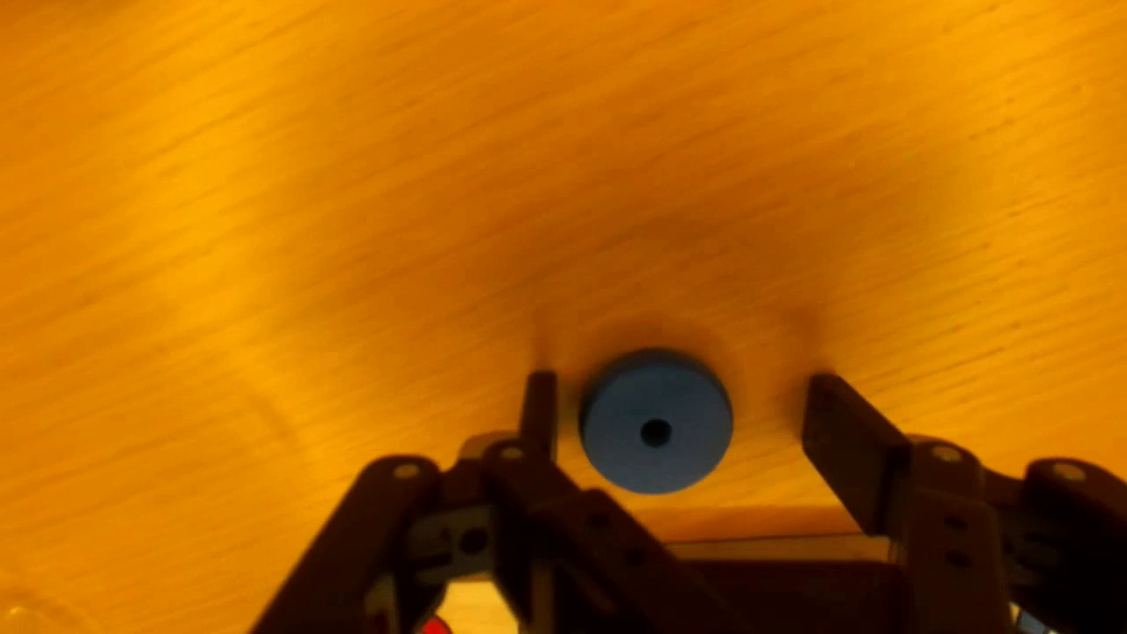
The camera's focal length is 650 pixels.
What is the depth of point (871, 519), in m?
0.134
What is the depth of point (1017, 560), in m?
0.115
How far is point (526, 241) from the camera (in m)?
0.152
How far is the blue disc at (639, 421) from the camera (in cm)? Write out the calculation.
Real size ≈ 3.8 cm
Edges: (579, 421), (732, 421)
Size in the image = 732 − 579 = 153 px
Depth = focal length × real size / size in the image = 650 × 3.8 / 153 = 16.1 cm
